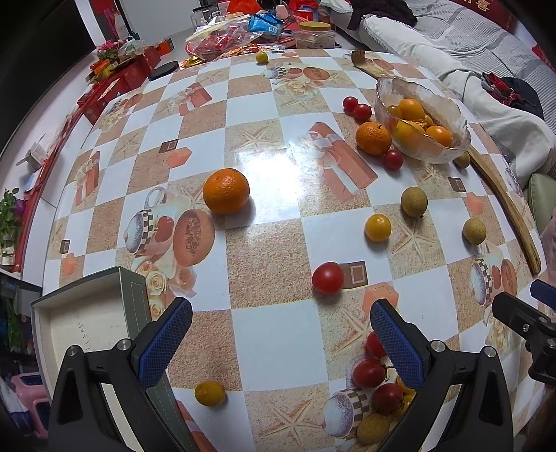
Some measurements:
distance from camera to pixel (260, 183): 19 cm.
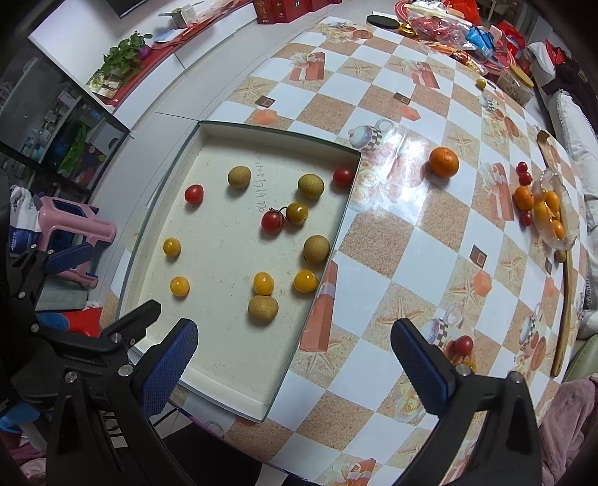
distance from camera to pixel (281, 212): 24 cm.
